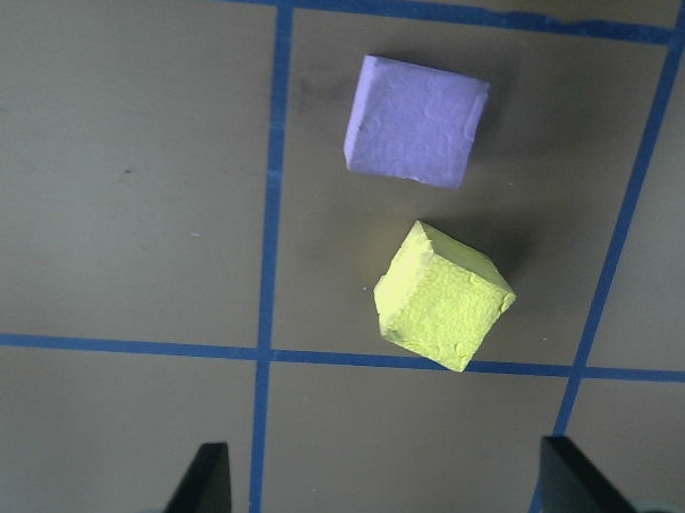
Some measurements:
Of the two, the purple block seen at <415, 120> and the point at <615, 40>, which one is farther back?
It would be the point at <615, 40>.
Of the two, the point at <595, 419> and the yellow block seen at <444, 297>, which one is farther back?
It would be the point at <595, 419>.
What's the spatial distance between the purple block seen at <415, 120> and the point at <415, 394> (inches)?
It comes to 9.0 in.
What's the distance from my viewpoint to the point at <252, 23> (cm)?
31.1 cm, roughly.
